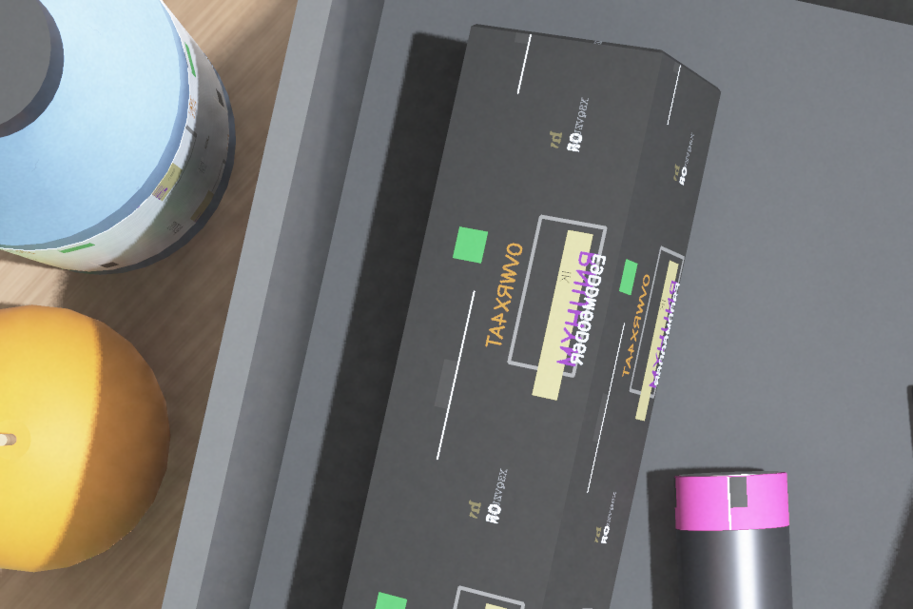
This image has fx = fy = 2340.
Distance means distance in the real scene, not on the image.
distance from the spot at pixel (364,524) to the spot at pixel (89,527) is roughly 2.4 inches
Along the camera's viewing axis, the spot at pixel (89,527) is 20.2 inches out.
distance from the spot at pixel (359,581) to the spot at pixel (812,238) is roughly 5.4 inches
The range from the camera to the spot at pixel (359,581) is 20.3 inches.
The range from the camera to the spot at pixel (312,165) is 18.6 inches.
